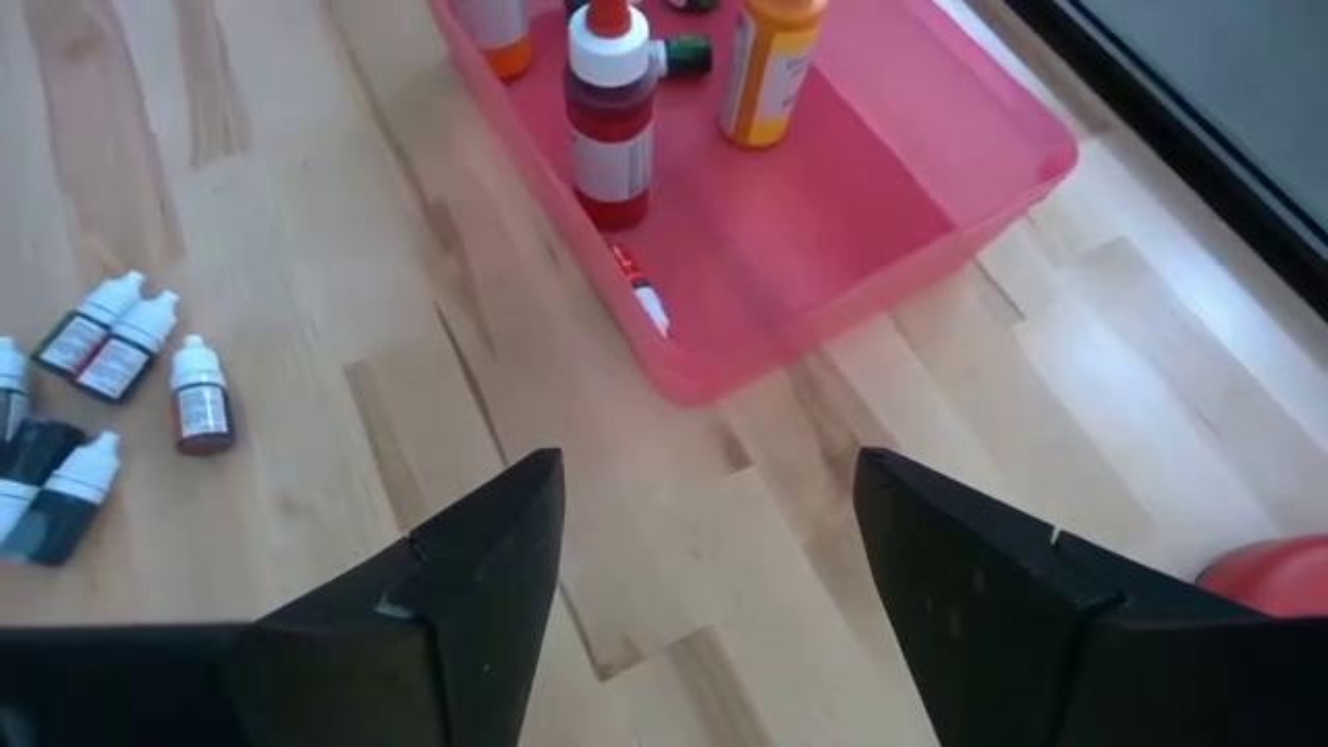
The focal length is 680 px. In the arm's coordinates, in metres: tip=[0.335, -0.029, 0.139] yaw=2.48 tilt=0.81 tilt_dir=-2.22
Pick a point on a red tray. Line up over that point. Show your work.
Red tray: pixel (795, 231)
Going straight down, the gripper lands at: (694, 603)
Offset right in the image ≈ 0.050 m
Offset up in the image ≈ 0.164 m
Image right, in the arm's axes = (cos(yaw), sin(yaw)) = (cos(2.48), sin(2.48)) = (-0.789, 0.614)
Image up, in the arm's axes = (-sin(yaw), cos(yaw)) = (-0.614, -0.789)
Move = offset right × image right + offset up × image up = 0.050 × (-0.789, 0.614) + 0.164 × (-0.614, -0.789) = (-0.140, -0.099) m
New position = tip + move = (0.335, -0.029) + (-0.140, -0.099) = (0.195, -0.128) m
Distance to move = √((-0.140)² + (-0.099)²) = 0.171 m
Lined up already (within 0.02 m)? 0.171 ≥ 0.02, so no
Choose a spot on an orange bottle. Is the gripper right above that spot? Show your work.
Orange bottle: pixel (768, 69)
Going straight down, the gripper lands at: (694, 603)
Offset right in the image ≈ 0.033 m
Offset up in the image ≈ 0.208 m
Image right, in the arm's axes = (cos(yaw), sin(yaw)) = (cos(2.48), sin(2.48)) = (-0.789, 0.614)
Image up, in the arm's axes = (-sin(yaw), cos(yaw)) = (-0.614, -0.789)
Move = offset right × image right + offset up × image up = 0.033 × (-0.789, 0.614) + 0.208 × (-0.614, -0.789) = (-0.154, -0.144) m
New position = tip + move = (0.335, -0.029) + (-0.154, -0.144) = (0.181, -0.173) m
Distance to move = √((-0.154)² + (-0.144)²) = 0.211 m
Lined up (within 0.02 m)? 0.211 ≥ 0.02, so no
